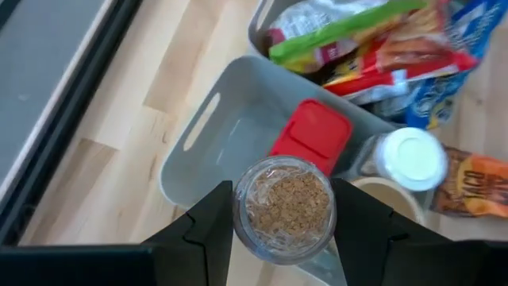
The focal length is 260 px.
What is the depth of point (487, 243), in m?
0.039
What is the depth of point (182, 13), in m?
0.314
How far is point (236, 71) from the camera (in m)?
0.227
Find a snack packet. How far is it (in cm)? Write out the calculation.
Position in the image: (471, 193)
Endpoints: (468, 216), (483, 155)
Apparent size = √((483 − 468)² + (216 − 155)²) = 63 px
Physical size ≈ 7.2 cm
Distance = focal length × physical size ÷ apparent size = 260 × 7.2 ÷ 63 = 29.7 cm
